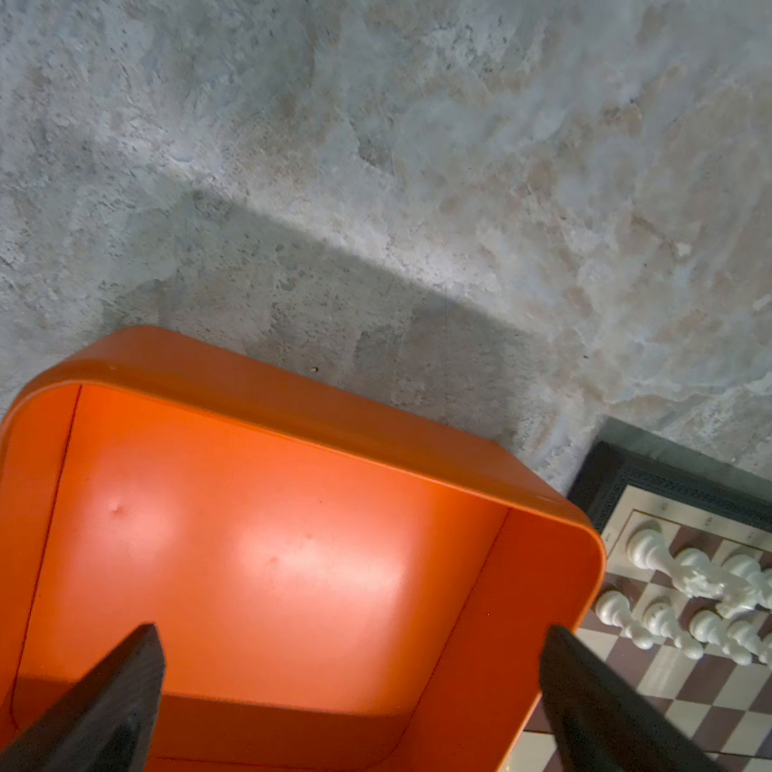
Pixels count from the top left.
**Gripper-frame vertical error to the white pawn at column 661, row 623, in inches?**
down 4.0

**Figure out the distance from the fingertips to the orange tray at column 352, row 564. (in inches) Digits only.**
4.0

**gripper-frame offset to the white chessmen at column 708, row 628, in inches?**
right 7.4, down 4.4, forward 3.4

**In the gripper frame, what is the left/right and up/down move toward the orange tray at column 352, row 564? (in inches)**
right 0.1, down 2.4

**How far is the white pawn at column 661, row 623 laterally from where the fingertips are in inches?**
right 6.2

